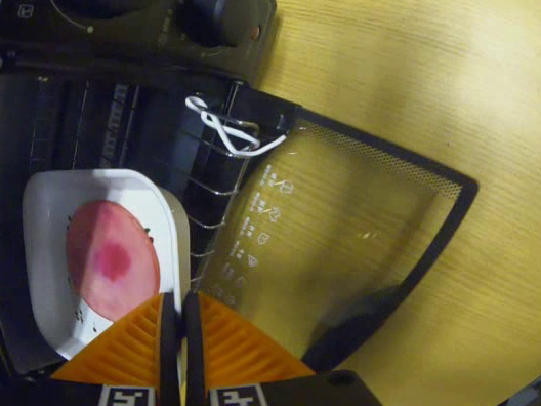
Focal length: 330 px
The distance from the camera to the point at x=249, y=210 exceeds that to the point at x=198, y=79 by 8.4 cm.
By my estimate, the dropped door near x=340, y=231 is 20.5 cm from the camera.
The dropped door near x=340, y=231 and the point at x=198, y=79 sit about 13.2 cm from each other.
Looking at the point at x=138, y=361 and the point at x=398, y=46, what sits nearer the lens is the point at x=138, y=361.
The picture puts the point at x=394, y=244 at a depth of 19.0 cm.
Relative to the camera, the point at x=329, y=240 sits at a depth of 20.9 cm.
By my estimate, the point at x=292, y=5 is 17.6 cm from the camera.
